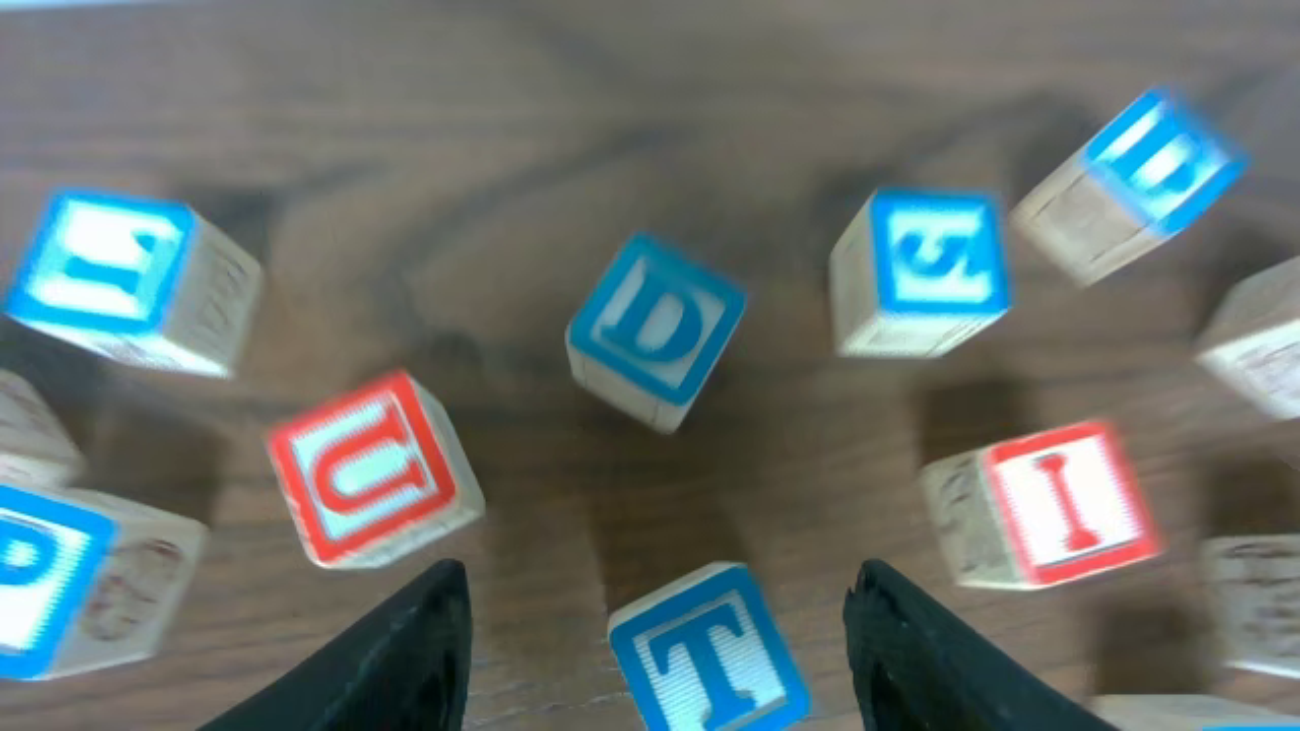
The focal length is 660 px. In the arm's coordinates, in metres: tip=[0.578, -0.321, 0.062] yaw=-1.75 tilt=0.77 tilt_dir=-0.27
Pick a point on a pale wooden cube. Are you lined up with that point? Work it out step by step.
Pale wooden cube: pixel (1041, 516)
Spot straight below the gripper: (634, 594)
Offset right in the picture ≈ 0.081 m
Offset up in the picture ≈ 0.015 m
Picture right, in the arm's axes = (cos(yaw), sin(yaw)) = (cos(-1.75), sin(-1.75)) = (-0.178, -0.984)
Picture up, in the arm's axes = (-sin(yaw), cos(yaw)) = (0.984, -0.178)
Move = offset right × picture right + offset up × picture up = 0.081 × (-0.178, -0.984) + 0.015 × (0.984, -0.178) = (0.000, -0.082) m
Goal = tip + move = (0.578, -0.321) + (0.000, -0.082) = (0.578, -0.403) m
Length of the move = √(0.000² + (-0.082)²) = 0.082 m
Lined up (within 0.02 m)? 0.082 ≥ 0.02, so no
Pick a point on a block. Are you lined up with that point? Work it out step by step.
Block: pixel (137, 285)
Spot straight below the gripper: (634, 594)
Offset right in the picture ≈ -0.104 m
Offset up in the picture ≈ 0.059 m
Picture right, in the arm's axes = (cos(yaw), sin(yaw)) = (cos(-1.75), sin(-1.75)) = (-0.178, -0.984)
Picture up, in the arm's axes = (-sin(yaw), cos(yaw)) = (0.984, -0.178)
Move = offset right × picture right + offset up × picture up = -0.104 × (-0.178, -0.984) + 0.059 × (0.984, -0.178) = (0.077, 0.092) m
Goal = tip + move = (0.578, -0.321) + (0.077, 0.092) = (0.655, -0.229) m
Length of the move = √(0.077² + 0.092²) = 0.120 m
Lined up (within 0.02 m)? 0.120 ≥ 0.02, so no
